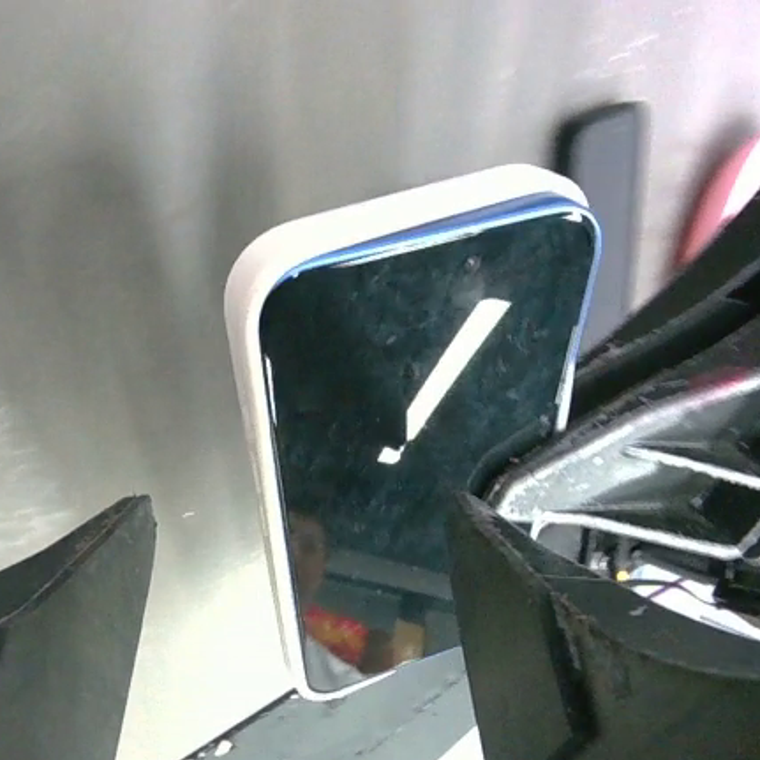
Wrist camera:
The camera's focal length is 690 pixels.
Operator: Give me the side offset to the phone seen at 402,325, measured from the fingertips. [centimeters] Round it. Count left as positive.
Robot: -2
